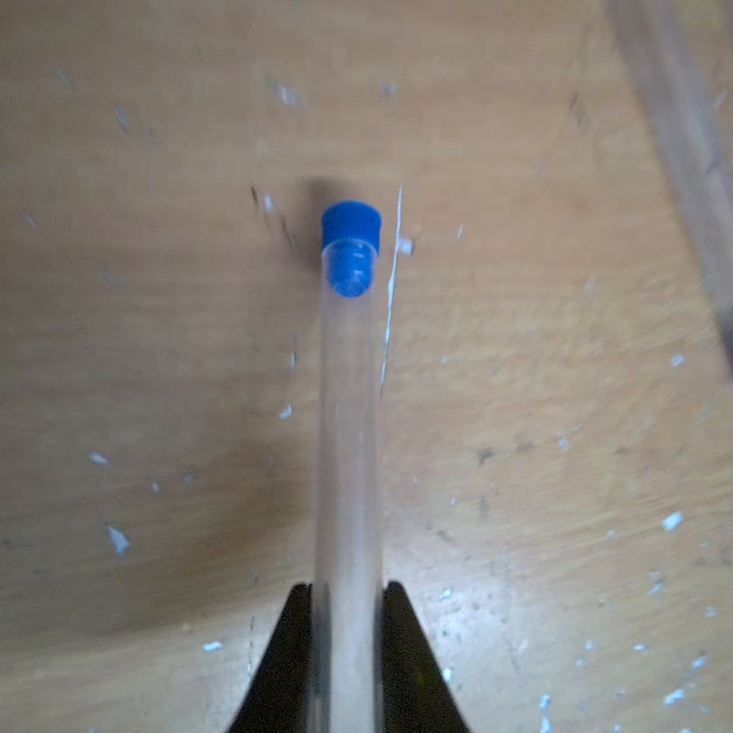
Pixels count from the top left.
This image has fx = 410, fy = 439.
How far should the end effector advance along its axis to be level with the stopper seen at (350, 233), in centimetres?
5 cm
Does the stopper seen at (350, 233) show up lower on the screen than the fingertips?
no
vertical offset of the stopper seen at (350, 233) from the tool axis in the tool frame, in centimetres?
up: 7 cm
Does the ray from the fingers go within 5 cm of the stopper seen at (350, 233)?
no
